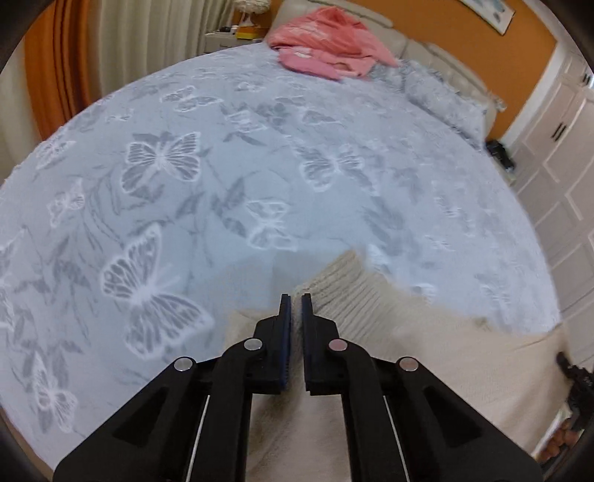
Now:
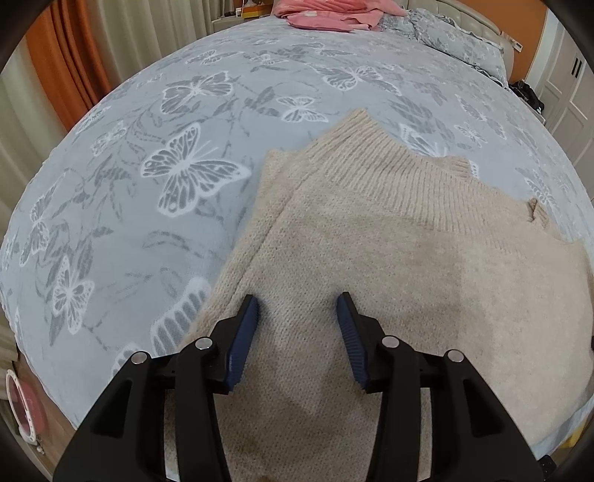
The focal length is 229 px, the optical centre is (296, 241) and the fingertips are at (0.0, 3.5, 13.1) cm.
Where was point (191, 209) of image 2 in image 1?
[159, 356]
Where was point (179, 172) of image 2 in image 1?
[141, 304]
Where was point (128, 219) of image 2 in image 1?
[96, 345]
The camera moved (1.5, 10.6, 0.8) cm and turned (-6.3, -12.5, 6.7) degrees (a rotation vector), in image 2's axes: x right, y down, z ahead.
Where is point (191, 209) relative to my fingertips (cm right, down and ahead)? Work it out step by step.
Match in image 1: (159, 356)
Lens distortion: too large to triangulate
Depth by eye ~ 15.7 cm
Right of the camera ~ -7.8 cm
Down from the camera ~ -2.4 cm
From the fingertips = (right, down, depth) - fingertips = (-7.8, -2.4, 15.7) - (0.0, 3.5, 13.1) = (-7.8, -5.9, 2.6) cm
Would closing now pinch that exact spot? no
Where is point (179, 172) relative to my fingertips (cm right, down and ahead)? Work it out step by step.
Match in image 1: (141, 304)
Lens distortion: too large to triangulate
Depth by eye ~ 17.4 cm
Right of the camera ~ -10.2 cm
Down from the camera ~ -5.9 cm
From the fingertips = (right, down, depth) - fingertips = (-10.2, -5.9, 17.4) - (0.0, 3.5, 13.1) = (-10.2, -9.4, 4.3) cm
Would closing now pinch that exact spot? no
